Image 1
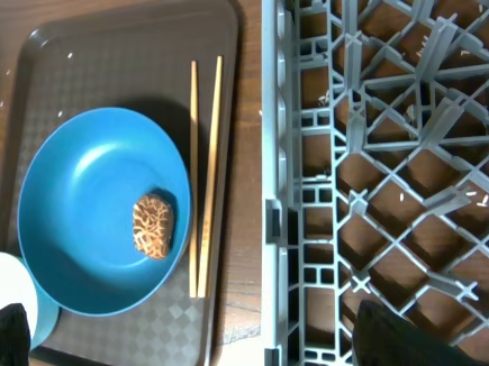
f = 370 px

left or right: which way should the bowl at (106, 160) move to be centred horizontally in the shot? right
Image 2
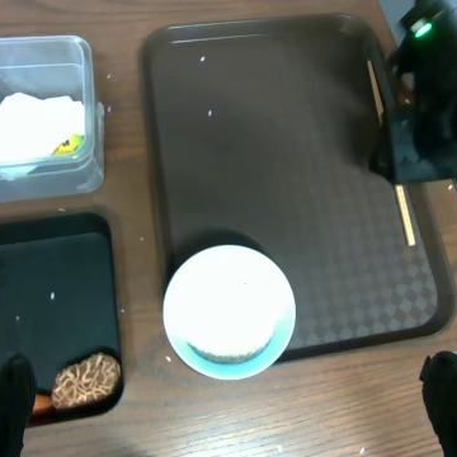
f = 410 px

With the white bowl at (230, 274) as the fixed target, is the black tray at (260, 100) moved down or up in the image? down
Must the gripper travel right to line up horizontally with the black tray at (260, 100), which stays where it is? yes
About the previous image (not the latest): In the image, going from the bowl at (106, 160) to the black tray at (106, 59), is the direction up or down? up
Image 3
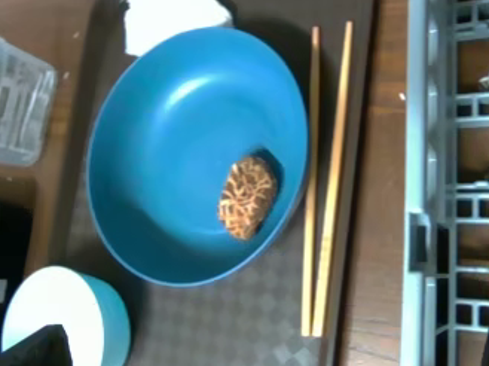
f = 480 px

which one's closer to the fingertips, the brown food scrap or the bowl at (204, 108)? the brown food scrap
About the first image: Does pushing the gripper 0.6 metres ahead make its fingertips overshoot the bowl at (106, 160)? yes
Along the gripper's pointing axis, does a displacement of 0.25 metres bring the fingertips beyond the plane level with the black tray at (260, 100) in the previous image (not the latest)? no
